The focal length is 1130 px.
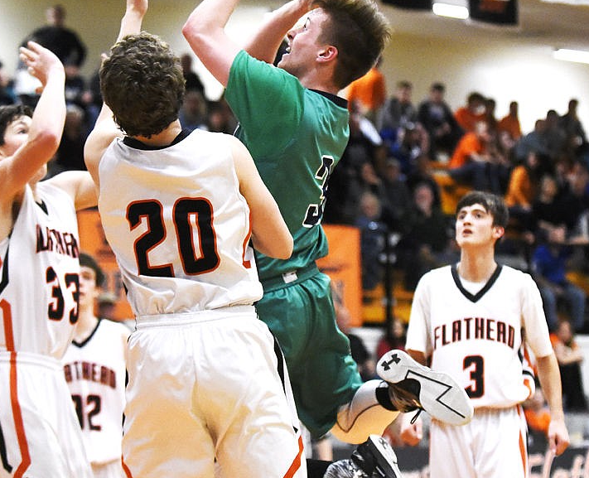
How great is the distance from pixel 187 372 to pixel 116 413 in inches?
121

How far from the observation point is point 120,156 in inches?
143

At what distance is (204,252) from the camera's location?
3.56 m

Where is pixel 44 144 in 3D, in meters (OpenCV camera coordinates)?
(-1.00, -0.38, 4.50)

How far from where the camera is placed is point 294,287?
4221 millimetres

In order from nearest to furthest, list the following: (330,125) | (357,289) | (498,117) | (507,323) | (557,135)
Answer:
(330,125) < (507,323) < (357,289) < (557,135) < (498,117)

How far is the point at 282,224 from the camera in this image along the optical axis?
12.4 feet

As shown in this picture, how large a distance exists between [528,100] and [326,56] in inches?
682

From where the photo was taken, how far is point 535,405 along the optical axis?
452 inches

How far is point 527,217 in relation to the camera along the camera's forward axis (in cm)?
1498

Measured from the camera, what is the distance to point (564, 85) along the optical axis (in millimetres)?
21272

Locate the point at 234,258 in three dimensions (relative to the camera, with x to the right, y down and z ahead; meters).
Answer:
(-0.19, 0.06, 3.61)

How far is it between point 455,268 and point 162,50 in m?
3.25

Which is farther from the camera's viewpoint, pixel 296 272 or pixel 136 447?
pixel 296 272

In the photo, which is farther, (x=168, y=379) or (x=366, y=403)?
(x=366, y=403)

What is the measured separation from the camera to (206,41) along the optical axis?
3.82 m

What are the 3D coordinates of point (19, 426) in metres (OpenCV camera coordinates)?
(-1.10, 0.75, 4.52)

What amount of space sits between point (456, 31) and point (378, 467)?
641 inches

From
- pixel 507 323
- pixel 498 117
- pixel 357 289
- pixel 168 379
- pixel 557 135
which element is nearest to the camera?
pixel 168 379

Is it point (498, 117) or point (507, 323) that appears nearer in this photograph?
point (507, 323)

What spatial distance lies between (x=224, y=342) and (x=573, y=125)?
15727 millimetres

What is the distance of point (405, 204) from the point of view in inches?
561

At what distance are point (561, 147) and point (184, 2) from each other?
6.31 m
